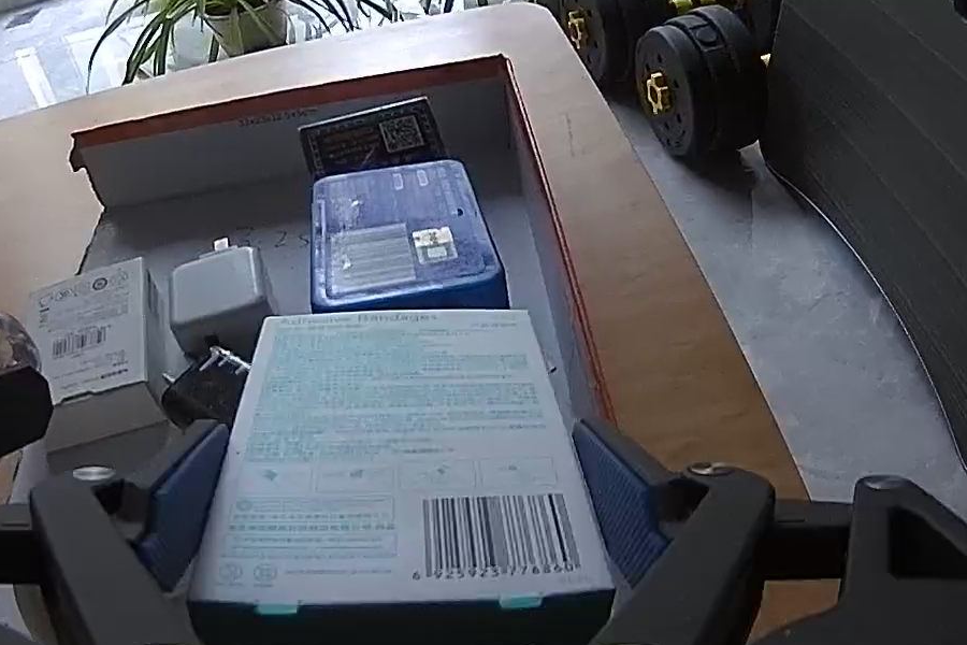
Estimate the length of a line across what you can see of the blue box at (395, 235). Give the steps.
Actual span ≈ 5.7 cm
Endpoints: (312, 237), (489, 233)
Span in pixels = sqrt((489 - 312)^2 + (237 - 233)^2) = 177 px
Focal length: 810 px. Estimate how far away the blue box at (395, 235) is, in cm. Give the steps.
Distance = focal length * actual span / span in pixels = 810 * 5.7 / 177 = 26.1 cm
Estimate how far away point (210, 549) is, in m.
0.103
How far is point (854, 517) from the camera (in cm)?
7.4
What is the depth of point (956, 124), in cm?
57.0
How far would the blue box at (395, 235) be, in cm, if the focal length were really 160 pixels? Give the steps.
Distance = focal length * actual span / span in pixels = 160 * 5.7 / 177 = 5.2 cm
